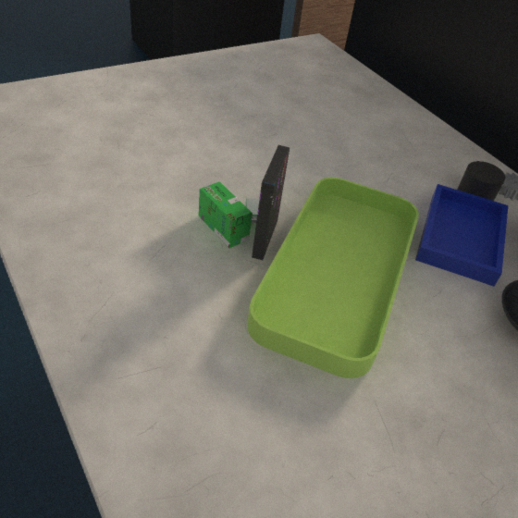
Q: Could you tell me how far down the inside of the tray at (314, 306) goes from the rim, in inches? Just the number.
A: 1.2
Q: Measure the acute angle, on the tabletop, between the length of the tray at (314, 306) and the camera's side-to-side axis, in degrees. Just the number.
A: 68
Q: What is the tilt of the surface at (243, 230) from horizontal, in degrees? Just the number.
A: 90
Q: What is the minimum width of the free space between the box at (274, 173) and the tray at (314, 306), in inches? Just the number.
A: 0.8
